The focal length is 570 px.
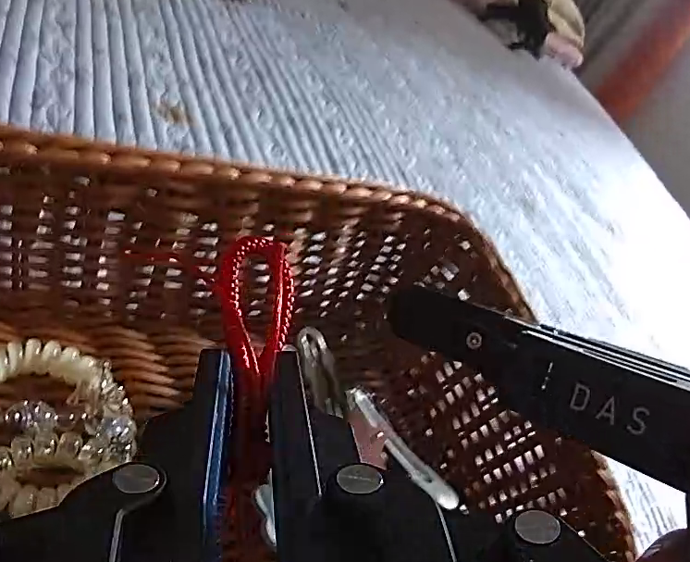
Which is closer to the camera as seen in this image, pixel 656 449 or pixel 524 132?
pixel 656 449

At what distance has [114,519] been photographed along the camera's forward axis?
6.9 centimetres

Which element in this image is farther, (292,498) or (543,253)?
(543,253)

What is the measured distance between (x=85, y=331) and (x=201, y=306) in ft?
0.146

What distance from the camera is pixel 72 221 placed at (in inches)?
6.24

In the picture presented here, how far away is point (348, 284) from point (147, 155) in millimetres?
109

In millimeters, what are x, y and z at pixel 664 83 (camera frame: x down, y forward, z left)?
(-643, 1709, -1160)

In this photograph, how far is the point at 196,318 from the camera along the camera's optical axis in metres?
0.203

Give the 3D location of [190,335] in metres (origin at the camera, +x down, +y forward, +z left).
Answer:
(0.020, 0.200, 0.055)

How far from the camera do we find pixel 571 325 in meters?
0.418

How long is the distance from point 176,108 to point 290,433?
9.89 inches

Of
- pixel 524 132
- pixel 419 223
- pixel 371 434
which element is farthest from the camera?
pixel 524 132

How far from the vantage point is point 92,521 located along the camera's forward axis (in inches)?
2.67

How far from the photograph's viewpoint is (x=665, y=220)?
94.0cm

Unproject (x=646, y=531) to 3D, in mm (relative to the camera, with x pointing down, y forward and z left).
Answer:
(168, 314, -203)

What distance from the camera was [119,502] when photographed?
7.3 centimetres

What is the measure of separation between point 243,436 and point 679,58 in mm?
2113

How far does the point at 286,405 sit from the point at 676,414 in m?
0.079

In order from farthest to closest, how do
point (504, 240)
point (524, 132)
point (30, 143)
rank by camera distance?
point (524, 132)
point (504, 240)
point (30, 143)

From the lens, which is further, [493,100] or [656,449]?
[493,100]

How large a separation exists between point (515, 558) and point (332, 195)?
0.158 metres

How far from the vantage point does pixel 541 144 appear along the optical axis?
2.307 feet

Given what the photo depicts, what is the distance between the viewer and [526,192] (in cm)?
54.3
